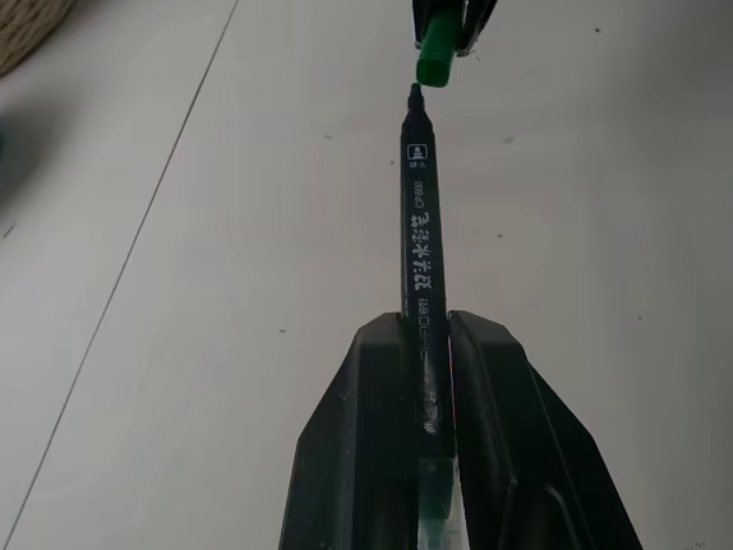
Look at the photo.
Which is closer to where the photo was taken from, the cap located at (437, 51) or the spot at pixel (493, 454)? the spot at pixel (493, 454)
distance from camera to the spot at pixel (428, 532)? 3.2in
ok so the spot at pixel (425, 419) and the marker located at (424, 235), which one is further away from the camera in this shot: the marker located at (424, 235)
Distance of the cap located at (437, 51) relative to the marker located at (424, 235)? 2.0in
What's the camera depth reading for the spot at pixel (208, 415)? 7.2in
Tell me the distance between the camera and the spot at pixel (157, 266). 9.4in
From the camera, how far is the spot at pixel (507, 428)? 2.5in
